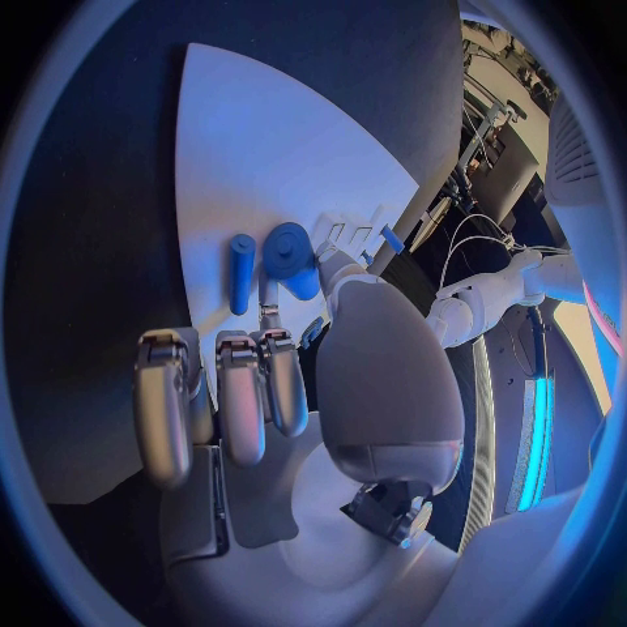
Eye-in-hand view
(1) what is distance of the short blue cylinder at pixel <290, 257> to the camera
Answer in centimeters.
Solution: I'd estimate 11.8 centimeters.
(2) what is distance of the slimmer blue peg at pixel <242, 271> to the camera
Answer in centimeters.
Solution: I'd estimate 9.4 centimeters.
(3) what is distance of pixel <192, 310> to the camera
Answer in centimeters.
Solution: I'd estimate 10.4 centimeters.
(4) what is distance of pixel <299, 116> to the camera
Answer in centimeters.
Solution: I'd estimate 6.9 centimeters.
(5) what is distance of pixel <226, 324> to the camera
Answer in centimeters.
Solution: I'd estimate 14.5 centimeters.
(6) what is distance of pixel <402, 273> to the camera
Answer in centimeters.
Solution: I'd estimate 185.5 centimeters.
